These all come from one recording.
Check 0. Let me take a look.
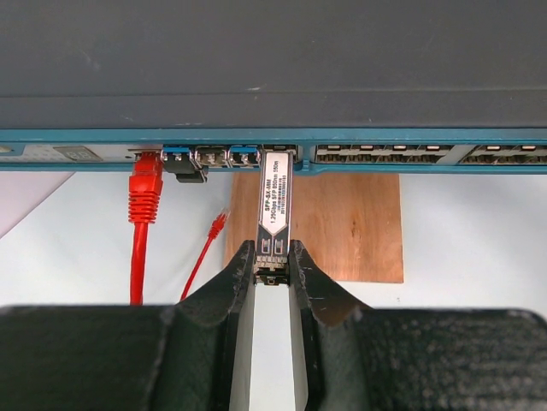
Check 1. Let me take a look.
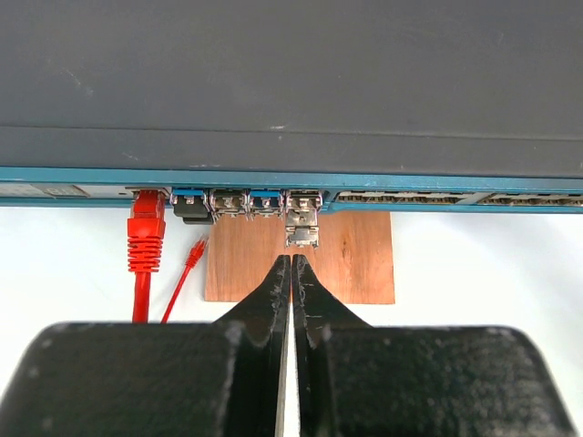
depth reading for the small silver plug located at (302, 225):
5.8in
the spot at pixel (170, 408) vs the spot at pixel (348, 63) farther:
The spot at pixel (348, 63)
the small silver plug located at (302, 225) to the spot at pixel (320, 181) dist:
0.9in
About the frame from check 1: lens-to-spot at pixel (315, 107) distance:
5.4in
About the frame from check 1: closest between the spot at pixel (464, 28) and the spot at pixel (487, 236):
The spot at pixel (464, 28)
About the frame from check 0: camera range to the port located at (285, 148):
5.6in
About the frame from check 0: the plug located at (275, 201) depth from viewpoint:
5.3in
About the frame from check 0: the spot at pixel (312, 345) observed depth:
2.0in
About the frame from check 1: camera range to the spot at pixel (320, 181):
5.2in
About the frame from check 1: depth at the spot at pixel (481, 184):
5.3in
